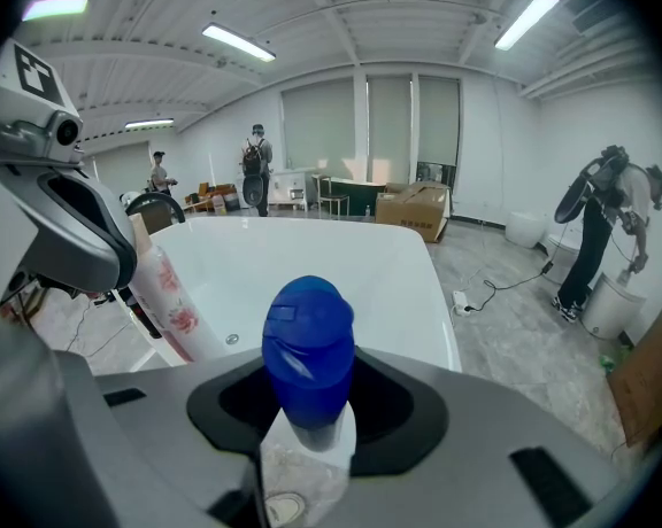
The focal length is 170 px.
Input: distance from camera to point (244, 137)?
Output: 134.4 inches
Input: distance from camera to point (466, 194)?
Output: 103.8 inches
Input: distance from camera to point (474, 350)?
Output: 30.3 inches
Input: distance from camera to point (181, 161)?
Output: 169.2 inches
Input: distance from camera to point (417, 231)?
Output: 76.0 inches
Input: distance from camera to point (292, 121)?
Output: 120.2 inches
